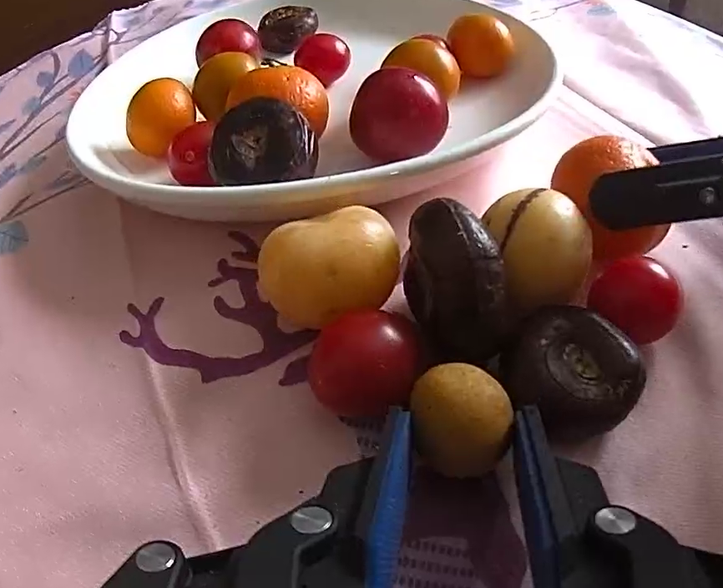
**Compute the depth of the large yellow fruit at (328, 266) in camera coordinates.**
It's 5.4 in away.

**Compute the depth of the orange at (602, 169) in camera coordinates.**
It's 6.0 in away.

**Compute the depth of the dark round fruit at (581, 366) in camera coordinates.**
It's 5.0 in away.

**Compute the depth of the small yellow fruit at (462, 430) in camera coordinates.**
It's 4.5 in away.

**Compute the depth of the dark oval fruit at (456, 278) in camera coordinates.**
It's 5.1 in away.

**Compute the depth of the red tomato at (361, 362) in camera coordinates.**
It's 5.0 in away.

